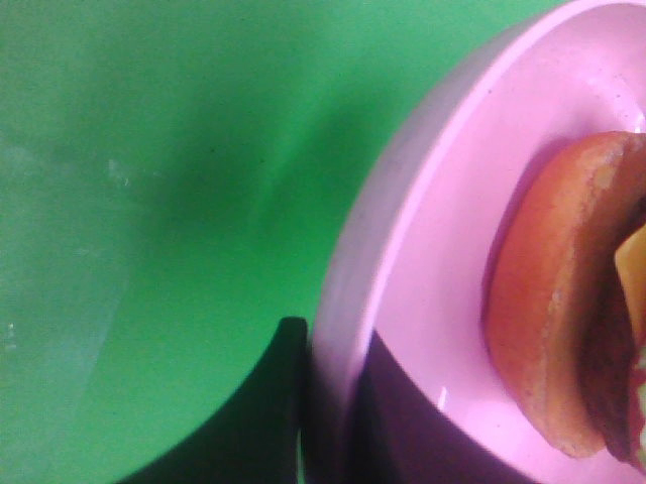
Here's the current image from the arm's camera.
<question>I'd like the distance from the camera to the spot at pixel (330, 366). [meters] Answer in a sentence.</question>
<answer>In this image, the depth of the spot at pixel (330, 366) is roughly 0.094 m.</answer>
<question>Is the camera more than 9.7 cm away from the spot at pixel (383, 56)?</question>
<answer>Yes.</answer>
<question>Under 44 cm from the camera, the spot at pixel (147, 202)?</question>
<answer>Yes.</answer>
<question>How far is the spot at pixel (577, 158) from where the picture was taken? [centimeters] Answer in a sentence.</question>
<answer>The spot at pixel (577, 158) sits 15.2 cm from the camera.</answer>
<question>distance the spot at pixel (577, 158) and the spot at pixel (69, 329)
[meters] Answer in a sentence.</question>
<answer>The distance from the spot at pixel (577, 158) to the spot at pixel (69, 329) is 0.179 m.</answer>
